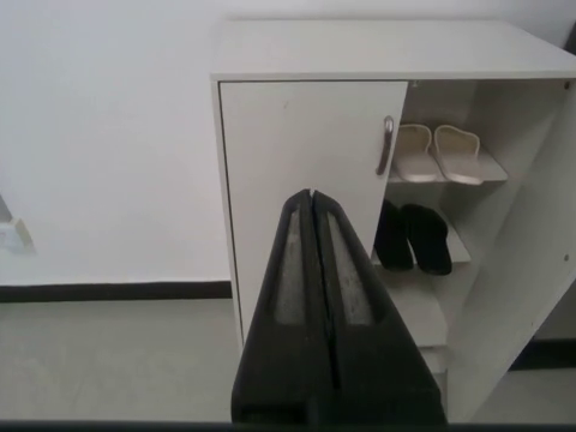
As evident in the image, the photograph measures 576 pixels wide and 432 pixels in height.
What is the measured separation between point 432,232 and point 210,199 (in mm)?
500

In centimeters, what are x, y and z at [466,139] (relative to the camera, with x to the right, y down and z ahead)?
(32.0, -13.7, 71.4)

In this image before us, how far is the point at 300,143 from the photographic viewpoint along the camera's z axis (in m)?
0.53

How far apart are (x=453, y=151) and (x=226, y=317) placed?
0.72 m

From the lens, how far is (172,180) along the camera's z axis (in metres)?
0.88

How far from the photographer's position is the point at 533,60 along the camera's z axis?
1.725 ft

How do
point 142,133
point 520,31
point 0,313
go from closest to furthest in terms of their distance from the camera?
point 520,31, point 142,133, point 0,313

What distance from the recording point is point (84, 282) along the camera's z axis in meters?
1.06

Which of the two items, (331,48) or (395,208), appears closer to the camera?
(331,48)

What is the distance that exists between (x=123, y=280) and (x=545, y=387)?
112.7 centimetres

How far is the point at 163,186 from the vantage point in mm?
889

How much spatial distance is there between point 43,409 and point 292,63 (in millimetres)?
946

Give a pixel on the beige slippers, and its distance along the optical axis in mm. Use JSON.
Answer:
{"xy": [443, 150], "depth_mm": 711}

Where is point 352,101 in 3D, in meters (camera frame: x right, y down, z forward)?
(0.081, -0.145, 0.503)

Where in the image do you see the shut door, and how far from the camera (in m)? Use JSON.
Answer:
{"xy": [305, 156], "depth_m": 0.547}

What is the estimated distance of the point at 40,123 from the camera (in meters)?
0.78

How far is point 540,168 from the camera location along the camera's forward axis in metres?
0.61

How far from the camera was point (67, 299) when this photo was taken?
3.572 feet

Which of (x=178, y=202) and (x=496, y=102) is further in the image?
(x=178, y=202)
